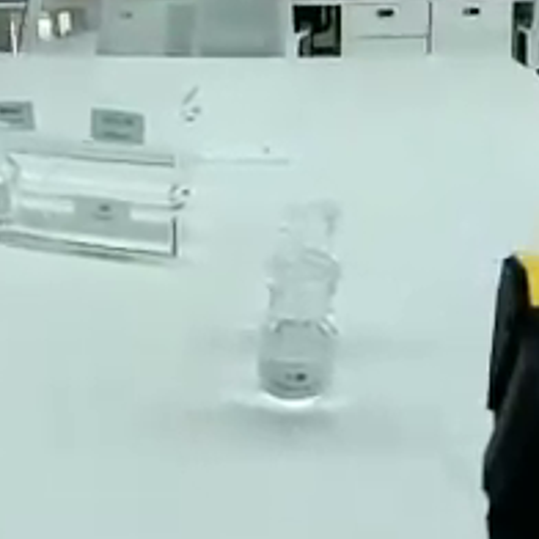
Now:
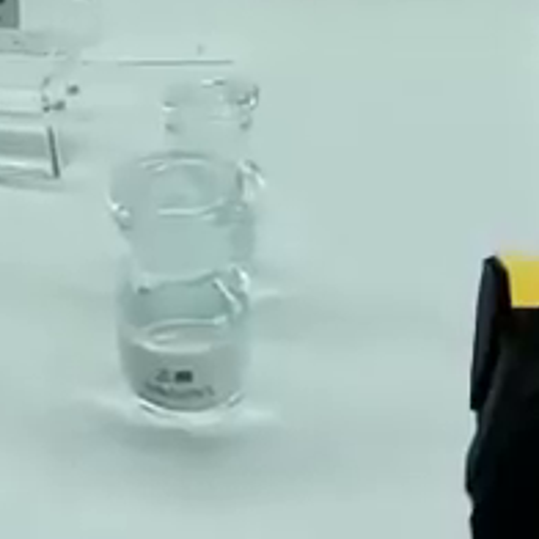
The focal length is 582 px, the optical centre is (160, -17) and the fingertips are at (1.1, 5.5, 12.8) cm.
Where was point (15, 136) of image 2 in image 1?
[144, 226]
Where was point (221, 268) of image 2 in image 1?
[322, 316]
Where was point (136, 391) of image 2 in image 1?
[263, 388]
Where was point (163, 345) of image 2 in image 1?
[289, 356]
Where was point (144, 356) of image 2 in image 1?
[274, 364]
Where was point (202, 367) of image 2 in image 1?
[313, 371]
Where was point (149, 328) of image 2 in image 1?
[277, 349]
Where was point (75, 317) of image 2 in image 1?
[195, 354]
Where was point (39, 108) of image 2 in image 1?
[167, 207]
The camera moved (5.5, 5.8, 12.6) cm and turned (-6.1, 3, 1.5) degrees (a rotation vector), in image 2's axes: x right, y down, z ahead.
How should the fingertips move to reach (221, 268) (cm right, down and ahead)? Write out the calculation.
Same point in image 1: (322, 316)
Lens distortion: too large to triangulate
Depth ≈ 15.2 cm
Right of the camera ≈ 1.7 cm
Down from the camera ≈ 8.2 cm
From the fingertips = (right, down, depth) - fingertips = (1.7, 8.2, 15.2) - (1.1, 5.5, 12.8) = (0.6, 2.7, 2.4) cm
If I closed now, would that point be between the fingertips? no
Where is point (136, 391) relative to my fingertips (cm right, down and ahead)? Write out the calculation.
Same point in image 1: (263, 388)
Lens distortion: too large to triangulate
Depth ≈ 15.6 cm
Right of the camera ≈ -0.8 cm
Down from the camera ≈ 13.4 cm
From the fingertips = (right, down, depth) - fingertips = (-0.8, 13.4, 15.6) - (1.1, 5.5, 12.8) = (-1.9, 7.9, 2.8) cm
If I closed now, would that point be between the fingertips? no
